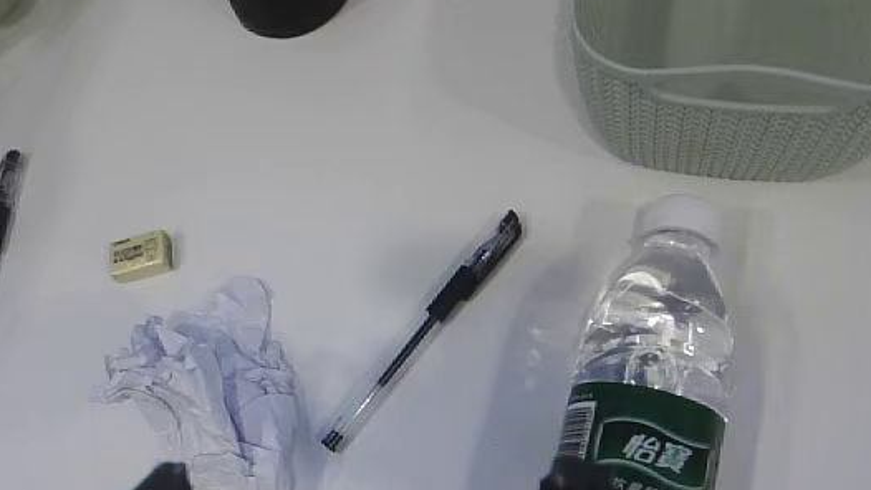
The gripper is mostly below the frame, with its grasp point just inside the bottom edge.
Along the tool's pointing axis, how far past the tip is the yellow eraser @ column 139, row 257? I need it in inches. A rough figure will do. 13
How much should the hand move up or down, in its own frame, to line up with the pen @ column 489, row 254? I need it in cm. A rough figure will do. down: 7
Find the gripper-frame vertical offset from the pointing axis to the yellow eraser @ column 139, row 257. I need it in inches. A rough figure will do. down: 3
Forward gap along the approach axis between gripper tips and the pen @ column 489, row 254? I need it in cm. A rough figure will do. 28
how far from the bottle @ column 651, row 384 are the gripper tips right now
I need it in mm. 220
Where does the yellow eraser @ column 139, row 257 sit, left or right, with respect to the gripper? left
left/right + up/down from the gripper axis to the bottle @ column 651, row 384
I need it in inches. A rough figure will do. right: 4 / down: 3
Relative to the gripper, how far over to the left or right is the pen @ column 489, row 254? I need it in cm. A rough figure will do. right: 7
